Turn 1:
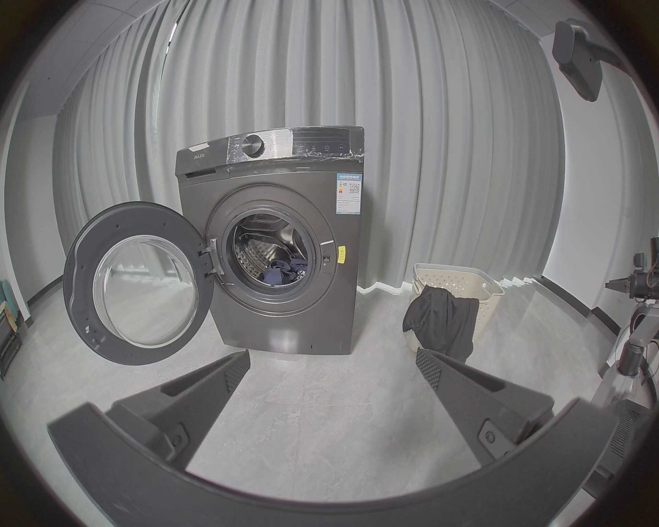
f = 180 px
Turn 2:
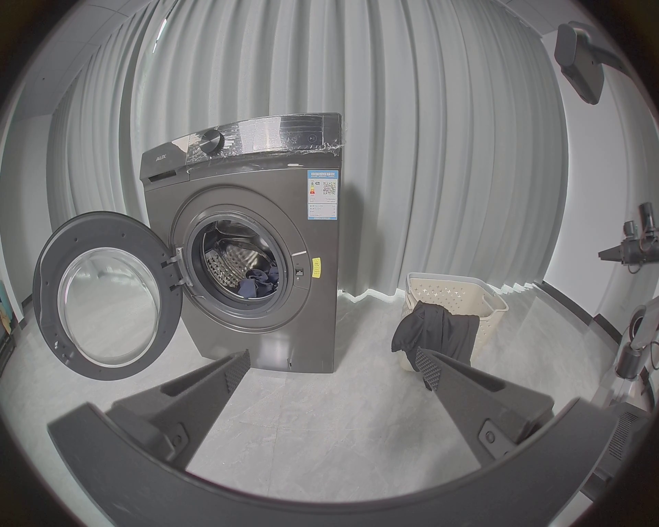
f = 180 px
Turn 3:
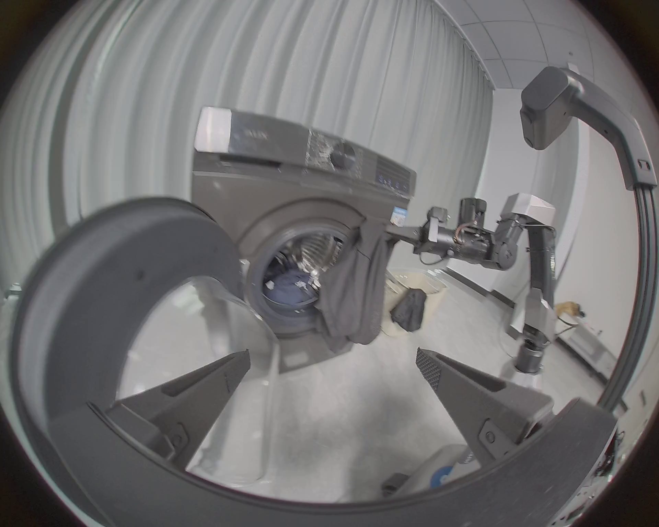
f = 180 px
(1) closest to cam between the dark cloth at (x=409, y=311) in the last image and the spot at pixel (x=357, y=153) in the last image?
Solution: the spot at pixel (x=357, y=153) in the last image
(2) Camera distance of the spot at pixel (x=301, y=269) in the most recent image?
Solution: 811mm
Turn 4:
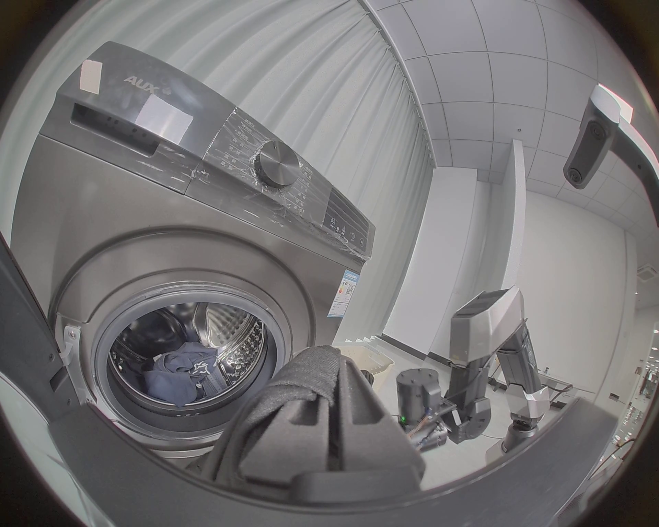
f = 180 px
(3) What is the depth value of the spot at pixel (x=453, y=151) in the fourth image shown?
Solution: 2099mm
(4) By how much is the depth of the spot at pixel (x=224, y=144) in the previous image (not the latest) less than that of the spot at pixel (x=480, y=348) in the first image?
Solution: 439mm
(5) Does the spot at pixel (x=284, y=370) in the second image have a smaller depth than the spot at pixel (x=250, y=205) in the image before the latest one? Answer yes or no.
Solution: no
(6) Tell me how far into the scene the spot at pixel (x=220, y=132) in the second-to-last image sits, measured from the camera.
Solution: 238mm
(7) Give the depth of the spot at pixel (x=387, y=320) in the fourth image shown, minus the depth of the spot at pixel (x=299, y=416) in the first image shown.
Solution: 1915mm
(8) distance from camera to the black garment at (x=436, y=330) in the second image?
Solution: 478mm
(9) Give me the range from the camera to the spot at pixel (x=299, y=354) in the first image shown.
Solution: 743mm
